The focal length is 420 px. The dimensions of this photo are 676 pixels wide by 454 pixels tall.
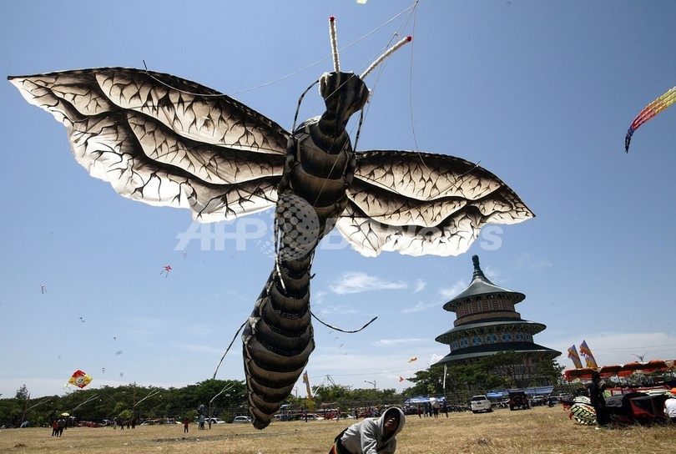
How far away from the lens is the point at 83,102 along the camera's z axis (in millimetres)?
6125

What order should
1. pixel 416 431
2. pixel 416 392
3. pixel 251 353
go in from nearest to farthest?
pixel 251 353, pixel 416 431, pixel 416 392

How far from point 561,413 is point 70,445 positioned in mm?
24123

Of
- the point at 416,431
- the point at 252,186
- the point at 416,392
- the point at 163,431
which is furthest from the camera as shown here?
the point at 416,392

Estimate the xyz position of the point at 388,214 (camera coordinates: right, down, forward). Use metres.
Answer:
(1.03, -0.26, 8.58)

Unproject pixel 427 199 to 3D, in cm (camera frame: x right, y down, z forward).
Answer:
(180, -54, 841)

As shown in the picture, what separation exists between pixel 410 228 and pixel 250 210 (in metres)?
3.39

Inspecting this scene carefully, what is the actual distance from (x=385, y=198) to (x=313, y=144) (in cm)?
270

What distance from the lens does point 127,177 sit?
22.8 feet

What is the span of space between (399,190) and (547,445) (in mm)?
6205

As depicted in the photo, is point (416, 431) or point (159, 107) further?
point (416, 431)

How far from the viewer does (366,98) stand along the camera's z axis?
5.92 meters

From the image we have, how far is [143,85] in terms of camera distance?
613cm

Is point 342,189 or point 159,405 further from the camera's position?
point 159,405

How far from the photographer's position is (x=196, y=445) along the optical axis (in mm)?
15922

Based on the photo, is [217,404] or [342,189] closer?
[342,189]

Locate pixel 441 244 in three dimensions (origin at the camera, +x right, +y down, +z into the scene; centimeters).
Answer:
(226, 39, 921)

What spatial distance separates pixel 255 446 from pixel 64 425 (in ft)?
84.8

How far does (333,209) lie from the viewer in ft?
21.9

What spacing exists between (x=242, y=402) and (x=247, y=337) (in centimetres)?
7225

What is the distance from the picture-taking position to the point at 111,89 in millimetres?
6070

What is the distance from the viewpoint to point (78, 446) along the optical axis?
1802 centimetres

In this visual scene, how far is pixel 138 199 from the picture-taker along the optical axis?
707 cm
